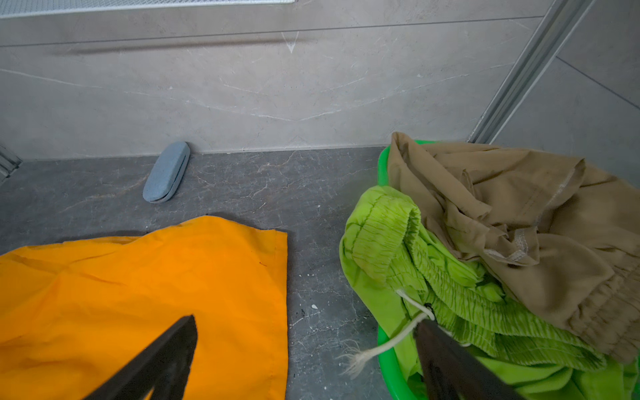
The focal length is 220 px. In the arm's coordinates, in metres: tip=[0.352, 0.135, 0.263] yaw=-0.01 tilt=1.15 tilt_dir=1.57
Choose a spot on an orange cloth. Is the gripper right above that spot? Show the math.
Orange cloth: pixel (94, 296)
Going straight down, the gripper lands at: (310, 373)
Gap right in the image ≈ -0.339 m
Gap up in the image ≈ 0.097 m
Image right, in the arm's axes = (cos(yaw), sin(yaw)) = (cos(-0.01), sin(-0.01)) = (1.000, -0.010)
Image up, in the arm's axes = (-sin(yaw), cos(yaw)) = (0.010, 1.000)
Move = gap right × image right + gap up × image up = -0.339 × (1.000, -0.010) + 0.097 × (0.010, 1.000) = (-0.338, 0.100) m
Goal = tip + move = (0.352, 0.135) + (-0.338, 0.100) = (0.014, 0.235) m
Distance to move = √((-0.338)² + 0.100²) = 0.352 m
Lined up (within 0.02 m)? 0.352 ≥ 0.02, so no
